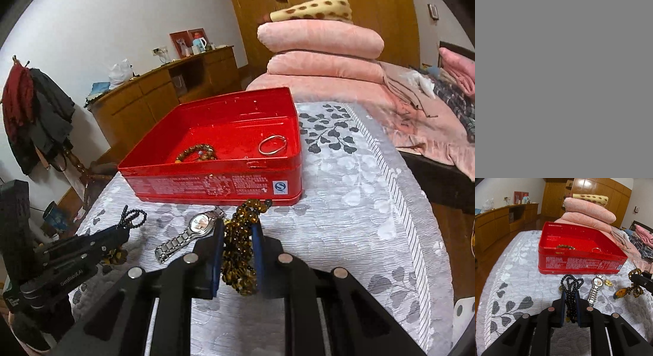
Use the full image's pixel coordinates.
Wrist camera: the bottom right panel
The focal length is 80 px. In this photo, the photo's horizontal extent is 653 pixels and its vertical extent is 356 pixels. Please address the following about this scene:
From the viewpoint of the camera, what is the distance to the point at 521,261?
8.15 inches

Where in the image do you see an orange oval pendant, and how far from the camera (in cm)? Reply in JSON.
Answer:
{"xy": [620, 293], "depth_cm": 15.2}

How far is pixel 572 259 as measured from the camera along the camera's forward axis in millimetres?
171

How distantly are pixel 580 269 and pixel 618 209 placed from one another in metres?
3.685

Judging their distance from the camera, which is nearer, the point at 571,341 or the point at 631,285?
the point at 571,341

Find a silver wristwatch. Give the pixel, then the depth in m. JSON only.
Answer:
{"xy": [595, 287], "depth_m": 0.174}

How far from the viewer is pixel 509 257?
211mm

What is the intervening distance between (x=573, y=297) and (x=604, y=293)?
9.9cm

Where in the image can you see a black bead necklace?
[571,284]

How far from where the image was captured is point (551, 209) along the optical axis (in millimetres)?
3119

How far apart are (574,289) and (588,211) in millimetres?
955

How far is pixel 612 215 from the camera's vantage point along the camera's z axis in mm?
742

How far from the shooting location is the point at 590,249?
0.321 m

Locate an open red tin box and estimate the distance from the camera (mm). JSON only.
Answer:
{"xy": [581, 260], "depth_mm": 175}

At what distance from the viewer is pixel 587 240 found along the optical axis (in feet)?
1.260

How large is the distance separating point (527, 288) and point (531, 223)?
101.48 inches

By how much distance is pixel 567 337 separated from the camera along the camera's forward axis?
96 millimetres

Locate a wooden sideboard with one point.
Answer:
(496,223)

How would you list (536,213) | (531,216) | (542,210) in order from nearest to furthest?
(531,216), (536,213), (542,210)

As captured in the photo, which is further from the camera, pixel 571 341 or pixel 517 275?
pixel 517 275

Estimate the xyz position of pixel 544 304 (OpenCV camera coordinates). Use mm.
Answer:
(-36, 65, 136)

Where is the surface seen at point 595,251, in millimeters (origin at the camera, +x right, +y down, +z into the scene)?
(122, -62, 314)
